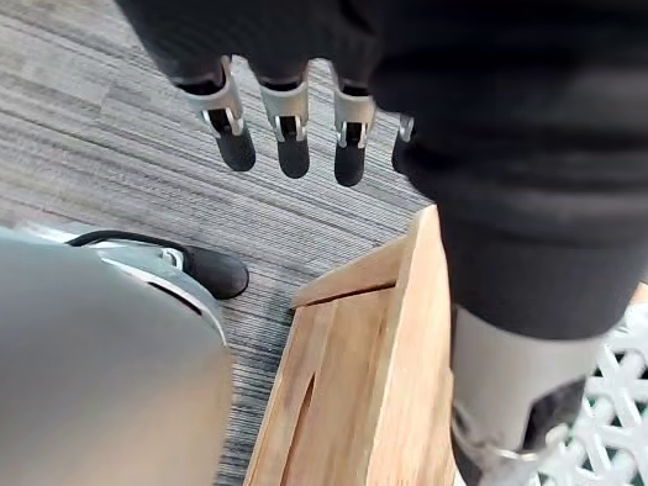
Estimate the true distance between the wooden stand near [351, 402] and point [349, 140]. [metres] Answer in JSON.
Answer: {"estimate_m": 0.153}
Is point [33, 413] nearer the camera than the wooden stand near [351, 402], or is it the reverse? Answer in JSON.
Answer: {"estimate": "point [33, 413]"}
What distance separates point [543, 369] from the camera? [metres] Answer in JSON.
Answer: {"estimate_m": 0.060}
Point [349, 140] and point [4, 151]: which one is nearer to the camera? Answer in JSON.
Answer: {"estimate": "point [349, 140]"}
